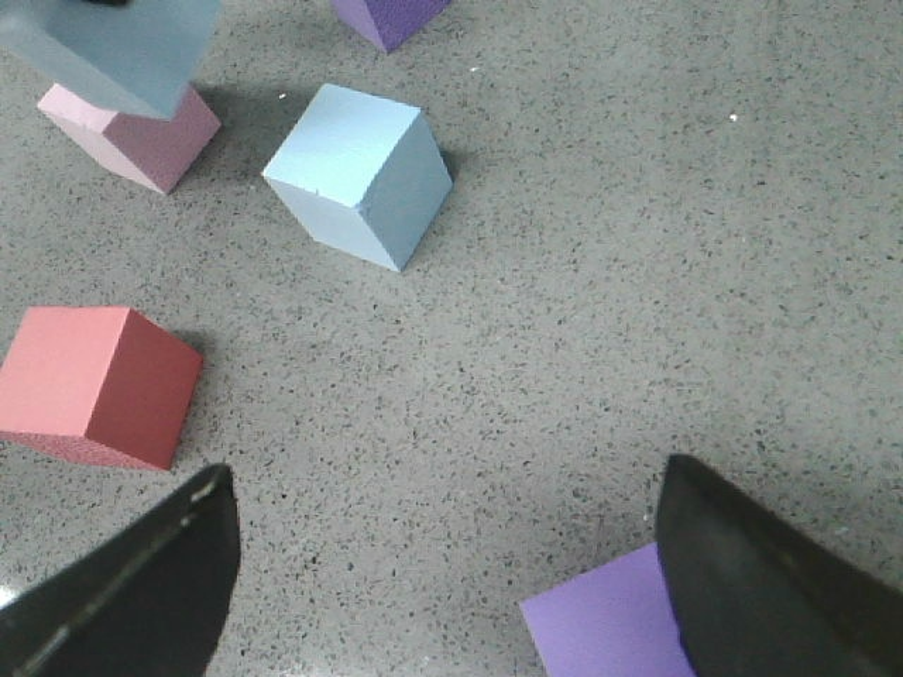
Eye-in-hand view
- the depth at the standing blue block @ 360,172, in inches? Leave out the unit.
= 12.5
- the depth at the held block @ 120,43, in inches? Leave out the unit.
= 11.6
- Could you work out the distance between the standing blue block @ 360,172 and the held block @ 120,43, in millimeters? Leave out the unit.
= 111
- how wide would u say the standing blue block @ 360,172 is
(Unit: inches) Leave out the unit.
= 3.3
